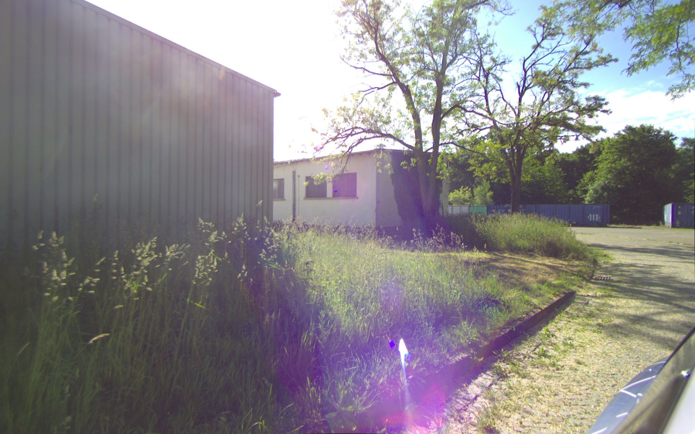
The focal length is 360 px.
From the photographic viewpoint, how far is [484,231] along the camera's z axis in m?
14.9

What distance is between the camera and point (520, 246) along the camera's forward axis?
13.7 metres

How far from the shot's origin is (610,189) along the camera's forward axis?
51768mm

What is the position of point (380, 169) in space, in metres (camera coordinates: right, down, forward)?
(1.68, -1.86, 15.85)

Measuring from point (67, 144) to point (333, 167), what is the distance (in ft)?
51.3

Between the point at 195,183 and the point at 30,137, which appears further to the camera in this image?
the point at 195,183

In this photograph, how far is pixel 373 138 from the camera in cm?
1512

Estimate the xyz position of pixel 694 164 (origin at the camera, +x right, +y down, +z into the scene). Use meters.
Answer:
(63.05, -8.35, 64.41)

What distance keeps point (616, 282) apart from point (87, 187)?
442 inches

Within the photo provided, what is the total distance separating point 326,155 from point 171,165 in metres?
10.0

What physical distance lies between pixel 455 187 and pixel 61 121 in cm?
6830

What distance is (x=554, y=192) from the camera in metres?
69.6

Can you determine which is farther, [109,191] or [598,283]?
[598,283]

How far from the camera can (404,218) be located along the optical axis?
21.4m

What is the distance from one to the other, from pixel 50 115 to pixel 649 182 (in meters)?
67.5

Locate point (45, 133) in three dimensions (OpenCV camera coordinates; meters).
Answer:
(-4.74, -1.23, 5.73)

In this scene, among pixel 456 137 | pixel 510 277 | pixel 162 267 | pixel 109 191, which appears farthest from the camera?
pixel 456 137

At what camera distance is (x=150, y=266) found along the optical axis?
4.02 metres

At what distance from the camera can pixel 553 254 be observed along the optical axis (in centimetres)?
1284

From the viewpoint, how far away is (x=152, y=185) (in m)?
7.04

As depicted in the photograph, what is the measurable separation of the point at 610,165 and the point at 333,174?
1935 inches

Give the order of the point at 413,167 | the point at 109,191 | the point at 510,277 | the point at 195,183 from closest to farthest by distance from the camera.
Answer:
the point at 109,191
the point at 195,183
the point at 510,277
the point at 413,167

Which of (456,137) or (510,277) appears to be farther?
(456,137)
